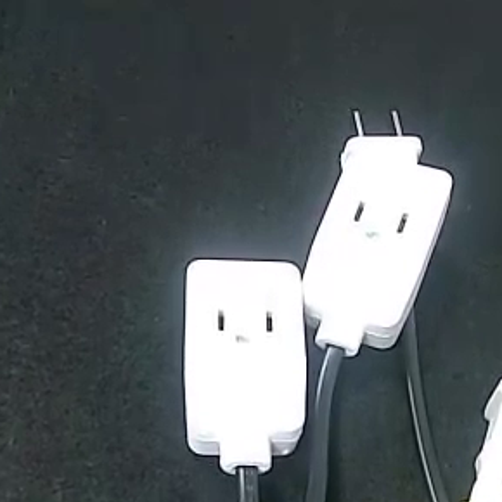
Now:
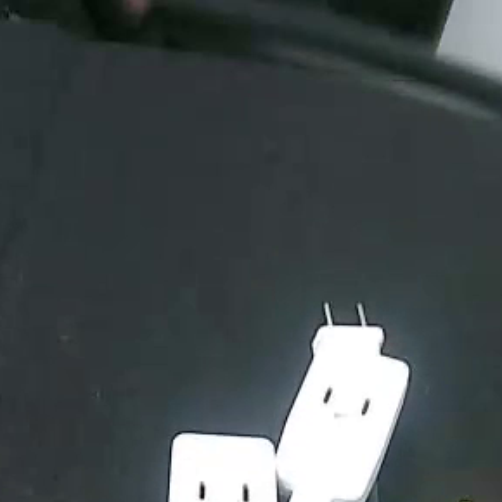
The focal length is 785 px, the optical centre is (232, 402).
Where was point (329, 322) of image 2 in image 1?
[360, 133]
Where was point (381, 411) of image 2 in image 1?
[420, 227]
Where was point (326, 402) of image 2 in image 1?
[357, 220]
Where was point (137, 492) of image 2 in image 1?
[152, 320]
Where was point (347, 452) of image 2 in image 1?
[381, 274]
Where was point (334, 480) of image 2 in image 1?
[367, 306]
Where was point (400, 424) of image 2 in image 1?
[441, 241]
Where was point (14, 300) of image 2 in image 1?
[5, 119]
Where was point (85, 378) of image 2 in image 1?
[89, 204]
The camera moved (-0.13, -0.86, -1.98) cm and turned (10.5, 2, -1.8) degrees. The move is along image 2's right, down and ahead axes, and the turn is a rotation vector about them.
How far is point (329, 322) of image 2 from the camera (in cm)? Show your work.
Same point in image 1: (360, 133)
Lens distortion: small
Without the rotation = (360, 133) rotated by (-10.5, -2, 1.8) degrees = (333, 290)
Disparity in y = 290 - 322 = -32 px
Pixels from centre = 290 - 402 = -112 px
Depth = (focal length · move down - pixels from centre · move ahead) / disparity = (785 · (-0.86) - (-112) · (-1.98)) / (-32) = (-675.1 - 221.76) / (-32) = -896.86 / (-32) = 28.0 cm
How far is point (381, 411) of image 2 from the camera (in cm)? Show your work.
Same point in image 1: (420, 227)
Lens distortion: small
Without the rotation = (420, 227) rotated by (-10.5, -2, 1.8) degrees = (390, 380)
Disparity in y = 380 - 411 = -31 px
Pixels from centre = 380 - 402 = -22 px
Depth = (focal length · move down - pixels from centre · move ahead) / disparity = (785 · (-0.86) - (-22) · (-1.98)) / (-31) = (-675.1 - 43.56) / (-31) = -718.66 / (-31) = 23.2 cm
